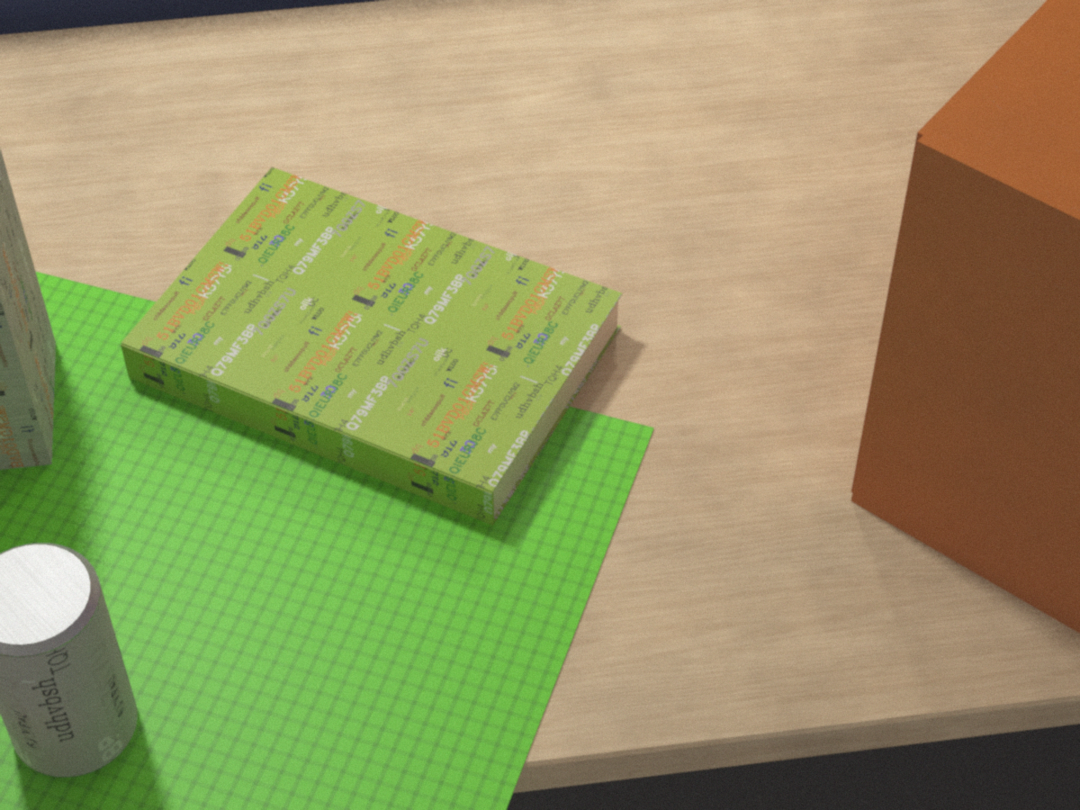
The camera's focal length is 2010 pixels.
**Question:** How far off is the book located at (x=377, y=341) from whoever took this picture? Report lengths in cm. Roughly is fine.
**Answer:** Roughly 119cm.

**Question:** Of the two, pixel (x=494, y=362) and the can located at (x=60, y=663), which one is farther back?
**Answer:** Pixel (x=494, y=362) is the farther one.

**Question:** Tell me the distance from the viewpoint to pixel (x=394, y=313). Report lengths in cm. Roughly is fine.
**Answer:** About 121cm.

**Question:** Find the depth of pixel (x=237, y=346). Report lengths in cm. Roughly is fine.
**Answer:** The camera is 119cm from pixel (x=237, y=346).

